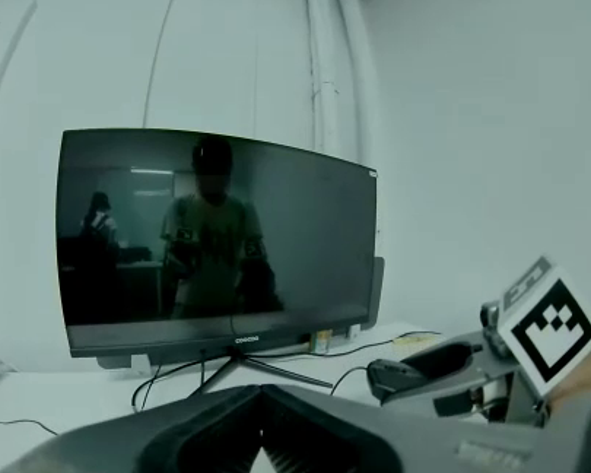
Query: Could you estimate how far pixel <345, 308> is from the camera? Give it in cm.
Result: approx. 46.8cm
Query: Check whether the distance from the camera to pixel <196, 136> is below 80cm.
Result: yep
Query: What's the z-distance of pixel <377, 295> from the camera? Give it in cm.
Result: approx. 68.2cm
Query: From the viewpoint of this shot, is pixel <234, 88> under 30cm away?
Result: nope
Query: What's farther from the viewpoint: pixel <193, 221> or pixel <275, 381>?
Result: pixel <275, 381>
Query: Give me the range from the camera to pixel <394, 142>. Give it in cm.
Result: approx. 88.4cm
Query: Roughly how far is pixel <234, 88> from pixel <394, 142> in the actual scene? Give it in cm.
Result: approx. 65.0cm
Query: Now find how far pixel <275, 381> is from pixel <377, 295>. Give it in cm.
Result: approx. 43.4cm
